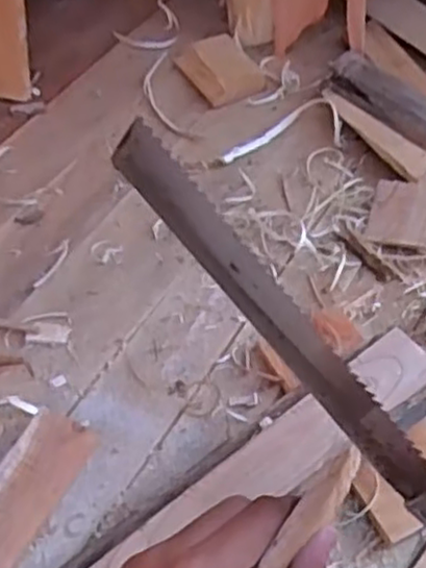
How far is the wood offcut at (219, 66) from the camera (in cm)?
96.0
